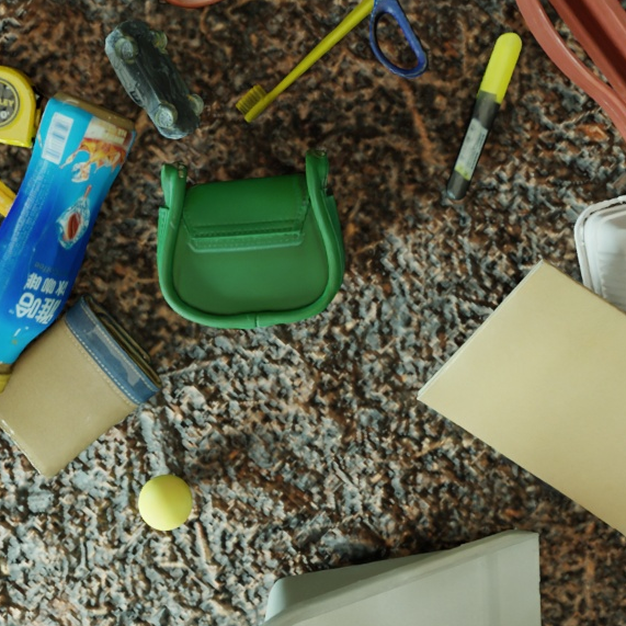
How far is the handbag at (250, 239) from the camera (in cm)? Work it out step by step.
Edge pixels: (156, 240), (342, 240)
True size ≈ 13.1 cm
Size in pixels = 342 - 156 = 186 px
Focal length ≈ 1010 px
Distance from the camera = focal length × true size / size in pixels = 1010 × 13.1 / 186 = 71.1 cm
